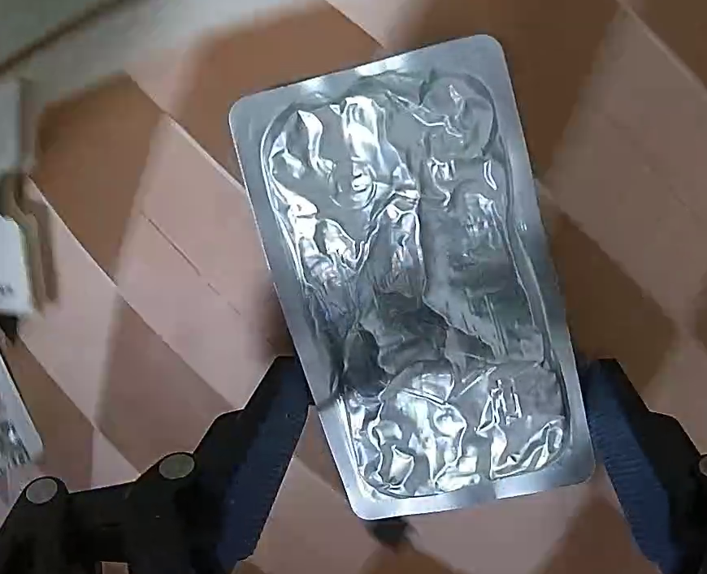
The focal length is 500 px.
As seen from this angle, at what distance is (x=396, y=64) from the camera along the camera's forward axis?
10.9 cm

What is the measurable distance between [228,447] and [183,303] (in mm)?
62

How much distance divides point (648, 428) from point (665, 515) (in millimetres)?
23

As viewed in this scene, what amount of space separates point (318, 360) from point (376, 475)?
0.036 m

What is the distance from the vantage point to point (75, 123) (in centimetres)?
13.3

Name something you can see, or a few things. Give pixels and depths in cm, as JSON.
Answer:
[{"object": "checkered tablecloth", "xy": [693, 189], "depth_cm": 10.5}, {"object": "large silver blister pack", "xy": [417, 270], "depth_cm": 11.7}]

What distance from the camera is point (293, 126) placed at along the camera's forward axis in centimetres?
11.5

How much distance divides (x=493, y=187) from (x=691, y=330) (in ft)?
0.226

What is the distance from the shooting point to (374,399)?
0.411 feet

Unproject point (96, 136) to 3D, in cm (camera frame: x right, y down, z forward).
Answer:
(-8.0, -4.2, 13.3)

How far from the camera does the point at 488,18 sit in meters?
0.106

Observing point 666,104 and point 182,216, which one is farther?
point 182,216

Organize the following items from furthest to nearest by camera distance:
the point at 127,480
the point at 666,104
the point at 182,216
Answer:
1. the point at 127,480
2. the point at 182,216
3. the point at 666,104

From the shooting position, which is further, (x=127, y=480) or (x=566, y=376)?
(x=127, y=480)

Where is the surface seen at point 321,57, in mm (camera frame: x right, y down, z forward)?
(-10, -56, 115)

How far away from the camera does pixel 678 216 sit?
0.351 ft

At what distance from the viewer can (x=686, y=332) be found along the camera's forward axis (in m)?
0.113

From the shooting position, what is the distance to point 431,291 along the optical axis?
117mm
